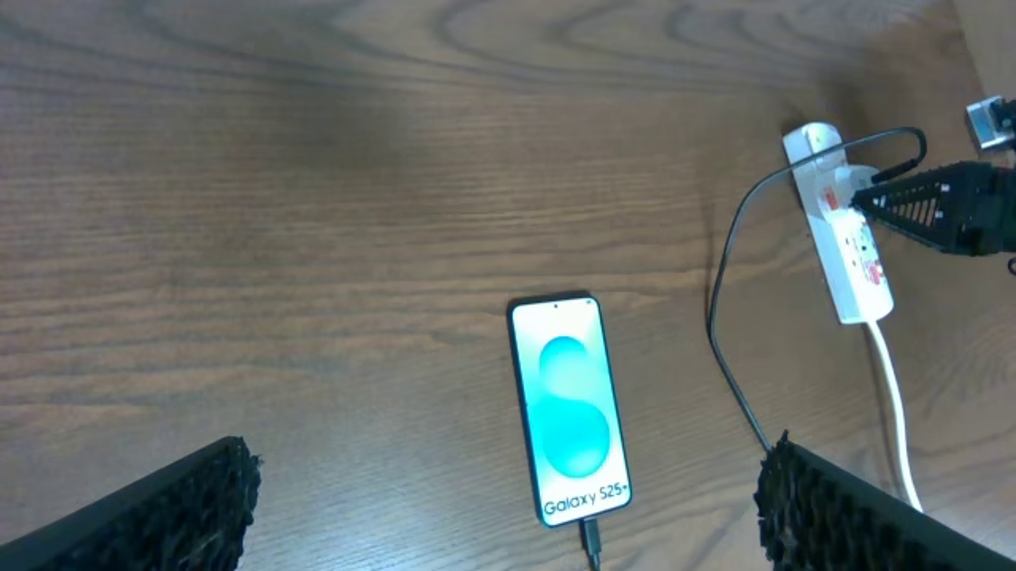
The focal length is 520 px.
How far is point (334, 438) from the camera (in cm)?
31.9
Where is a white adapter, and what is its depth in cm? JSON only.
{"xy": [831, 180], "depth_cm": 48.6}
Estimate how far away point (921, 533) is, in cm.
6.2
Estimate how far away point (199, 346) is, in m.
0.300
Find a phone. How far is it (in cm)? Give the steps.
Position in the image: (556, 322)
Edge pixels: (550, 295), (587, 516)
Size in the image = sqrt((587 - 550)^2 + (516 - 295)^2) = 224 px
Actual size: about 15.9 cm
Depth = focal length * actual size / size in the image = 520 * 15.9 / 224 = 36.9 cm
